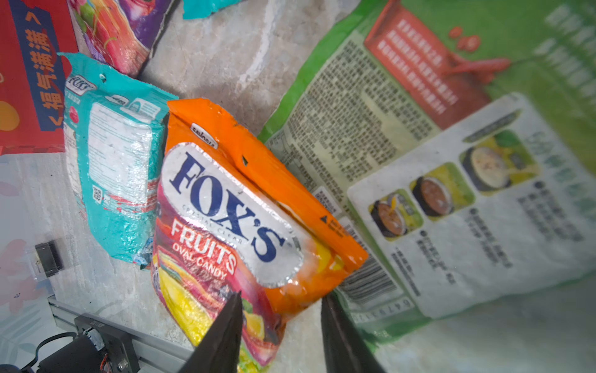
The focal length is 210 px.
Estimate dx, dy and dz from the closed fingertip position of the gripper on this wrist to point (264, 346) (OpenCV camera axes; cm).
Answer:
(-0.7, 2.3, 0.9)

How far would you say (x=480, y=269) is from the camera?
7.7cm

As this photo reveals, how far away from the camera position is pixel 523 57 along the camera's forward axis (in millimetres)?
63

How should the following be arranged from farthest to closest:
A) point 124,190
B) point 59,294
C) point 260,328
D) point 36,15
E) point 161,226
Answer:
point 59,294
point 36,15
point 124,190
point 161,226
point 260,328

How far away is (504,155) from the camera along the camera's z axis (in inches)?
2.71

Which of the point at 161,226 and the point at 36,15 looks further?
the point at 36,15

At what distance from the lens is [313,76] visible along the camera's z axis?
9.5cm

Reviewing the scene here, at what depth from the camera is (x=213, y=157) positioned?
4.19 inches

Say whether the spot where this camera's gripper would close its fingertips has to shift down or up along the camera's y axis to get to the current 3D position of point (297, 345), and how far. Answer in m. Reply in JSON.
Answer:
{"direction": "down", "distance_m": 0.050}

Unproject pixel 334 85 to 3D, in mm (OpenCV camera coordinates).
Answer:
(23, -41, 89)

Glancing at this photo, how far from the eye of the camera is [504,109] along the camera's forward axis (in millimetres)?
67

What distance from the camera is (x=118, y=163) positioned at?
152 millimetres

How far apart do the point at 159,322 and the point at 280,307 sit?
21.9cm

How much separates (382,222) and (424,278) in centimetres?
2.7

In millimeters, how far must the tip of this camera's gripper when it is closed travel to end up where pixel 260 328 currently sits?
17

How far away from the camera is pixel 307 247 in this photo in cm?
8.5

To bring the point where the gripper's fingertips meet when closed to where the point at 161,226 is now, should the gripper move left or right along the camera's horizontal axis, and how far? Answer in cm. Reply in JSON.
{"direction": "left", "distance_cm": 7.1}

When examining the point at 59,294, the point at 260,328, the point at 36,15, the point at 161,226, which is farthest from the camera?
the point at 59,294

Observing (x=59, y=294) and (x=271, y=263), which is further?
(x=59, y=294)

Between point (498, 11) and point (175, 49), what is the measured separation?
6.48 inches

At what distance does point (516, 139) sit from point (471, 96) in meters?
0.018

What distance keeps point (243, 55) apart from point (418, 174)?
107 mm

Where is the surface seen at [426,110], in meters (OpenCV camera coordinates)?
(0.052, -0.026, 0.076)

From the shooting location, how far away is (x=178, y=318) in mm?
130

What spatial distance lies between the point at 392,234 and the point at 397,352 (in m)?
0.068

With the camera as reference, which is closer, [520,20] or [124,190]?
[520,20]

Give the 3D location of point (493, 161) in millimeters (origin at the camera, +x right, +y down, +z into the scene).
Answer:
(71, -8, 70)
